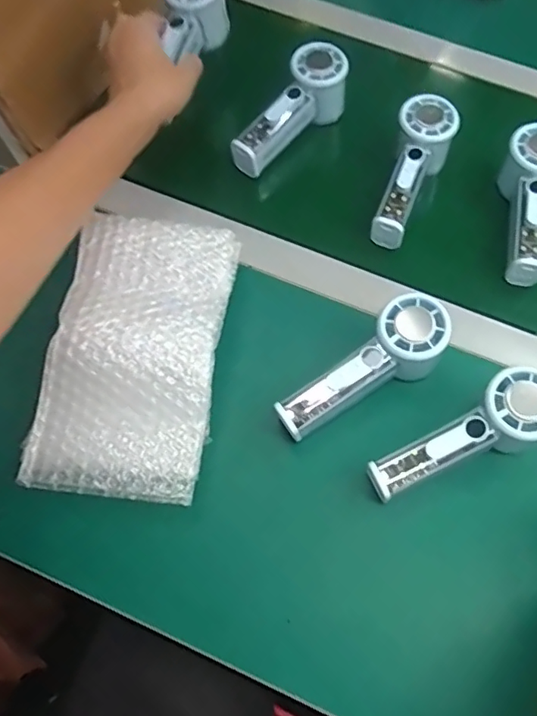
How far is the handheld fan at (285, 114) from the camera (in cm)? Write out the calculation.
Endpoints: (341, 50), (251, 178)
Real size ≈ 16.0 cm
Size in pixels = sqrt((341 - 251)^2 + (178 - 50)^2) = 156 px
Focal length ≈ 540 px
Depth = focal length * real size / size in pixels = 540 * 16.0 / 156 = 55.4 cm
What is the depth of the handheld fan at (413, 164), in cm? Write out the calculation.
Endpoints: (435, 94), (396, 249)
Real size ≈ 16.0 cm
Size in pixels = sqrt((435 - 396)^2 + (249 - 94)^2) = 160 px
Depth = focal length * real size / size in pixels = 540 * 16.0 / 160 = 54.0 cm
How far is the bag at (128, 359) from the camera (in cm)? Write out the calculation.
Endpoints: (156, 219), (107, 498)
Real size ≈ 22.1 cm
Size in pixels = sqrt((156 - 107)^2 + (498 - 219)^2) = 283 px
Depth = focal length * real size / size in pixels = 540 * 22.1 / 283 = 42.2 cm
